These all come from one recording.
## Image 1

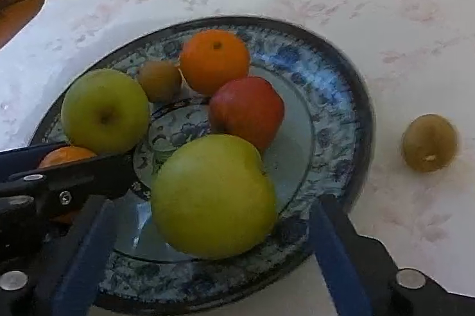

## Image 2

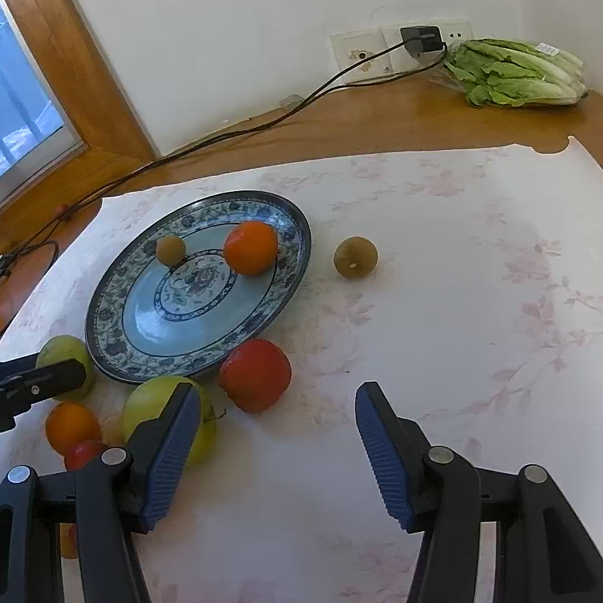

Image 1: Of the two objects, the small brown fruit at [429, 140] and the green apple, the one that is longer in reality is the green apple.
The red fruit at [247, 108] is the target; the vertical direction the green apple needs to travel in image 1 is up.
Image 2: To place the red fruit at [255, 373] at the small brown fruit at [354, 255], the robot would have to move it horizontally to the right in the image.
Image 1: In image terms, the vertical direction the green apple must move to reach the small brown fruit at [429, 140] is up.
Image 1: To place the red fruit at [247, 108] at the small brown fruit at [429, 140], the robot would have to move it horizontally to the right in the image.
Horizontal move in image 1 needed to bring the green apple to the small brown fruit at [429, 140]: right.
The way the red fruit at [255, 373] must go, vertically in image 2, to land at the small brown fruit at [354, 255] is up.
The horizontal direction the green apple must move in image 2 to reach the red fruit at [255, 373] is right.
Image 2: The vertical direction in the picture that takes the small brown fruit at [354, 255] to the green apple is down.
